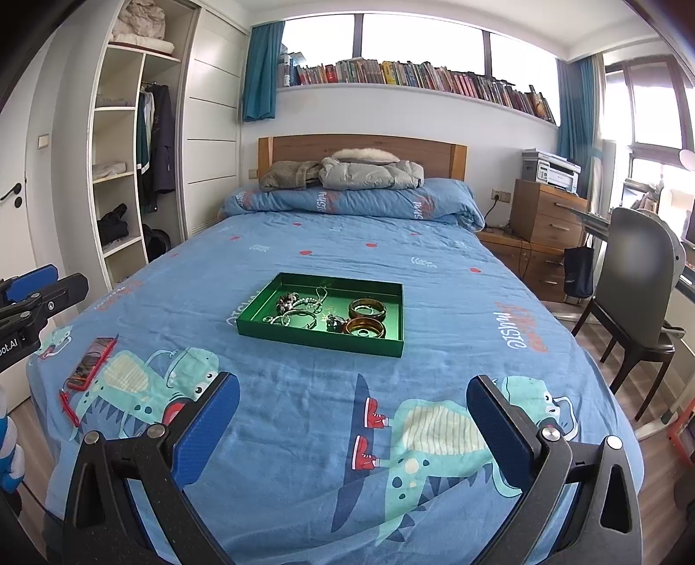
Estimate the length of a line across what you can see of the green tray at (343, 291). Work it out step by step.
Actual size ≈ 31.0 cm
Opposite edges: (249, 304), (402, 320)
Size in the image = √((402 - 249)² + (320 - 304)²) = 154 px
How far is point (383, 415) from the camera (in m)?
0.33
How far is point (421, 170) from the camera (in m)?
1.50
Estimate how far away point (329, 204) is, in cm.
143.7
